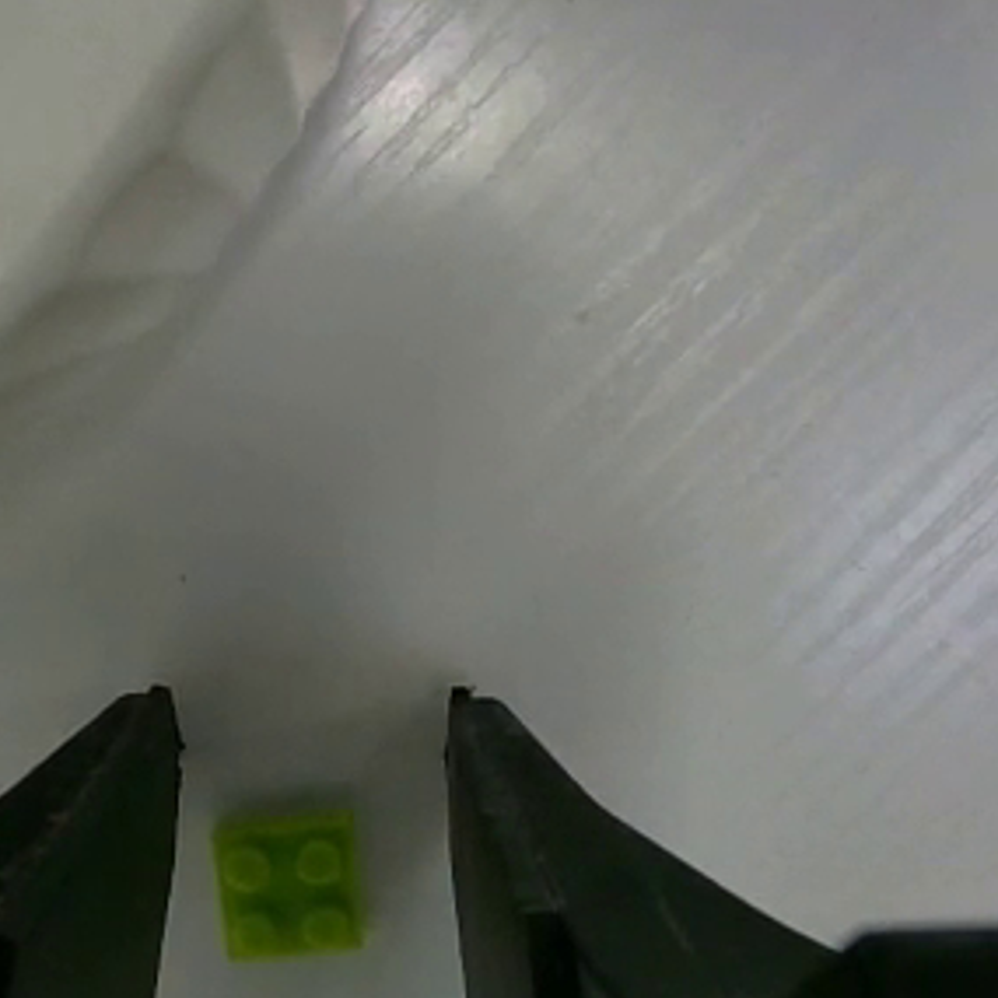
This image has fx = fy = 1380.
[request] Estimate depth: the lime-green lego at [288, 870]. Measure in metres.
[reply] Its depth is about 0.153 metres.
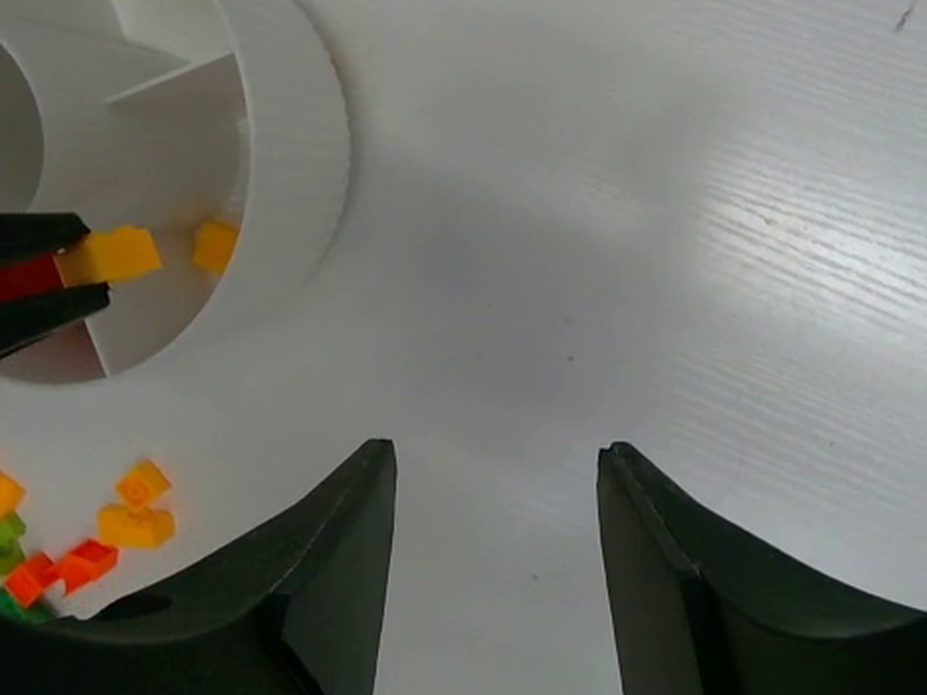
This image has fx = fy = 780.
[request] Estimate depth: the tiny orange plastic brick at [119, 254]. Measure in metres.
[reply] Its depth is about 0.176 metres.
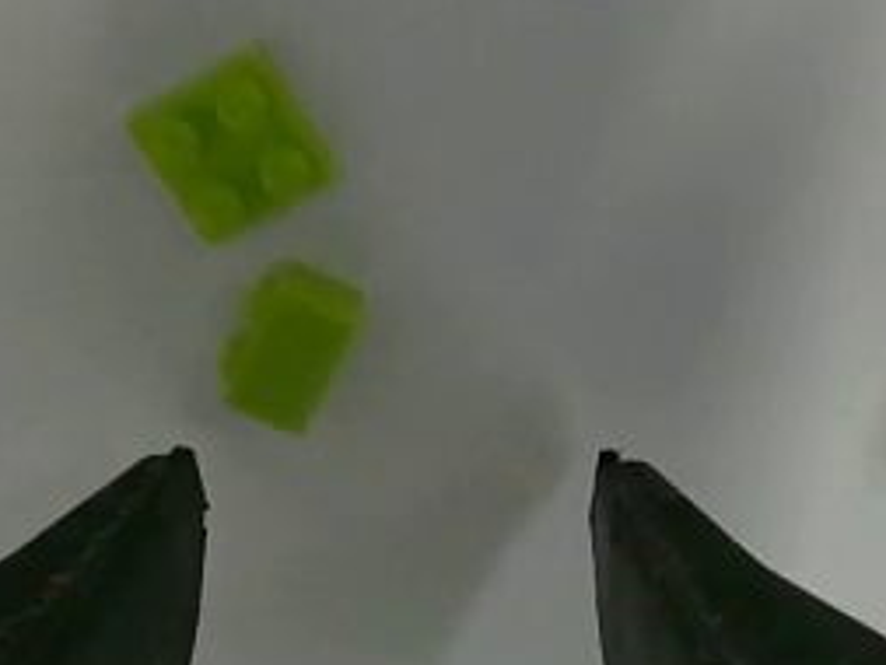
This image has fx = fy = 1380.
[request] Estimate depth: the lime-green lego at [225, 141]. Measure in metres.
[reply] Its depth is about 0.139 metres.
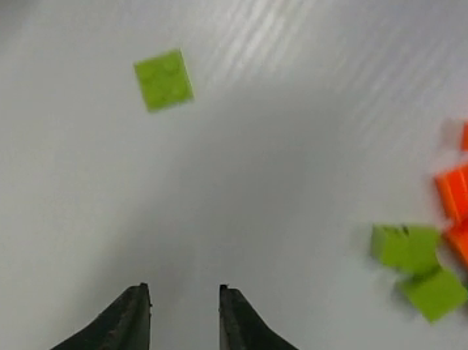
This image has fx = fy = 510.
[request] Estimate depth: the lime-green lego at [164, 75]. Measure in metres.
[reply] Its depth is about 0.169 metres.
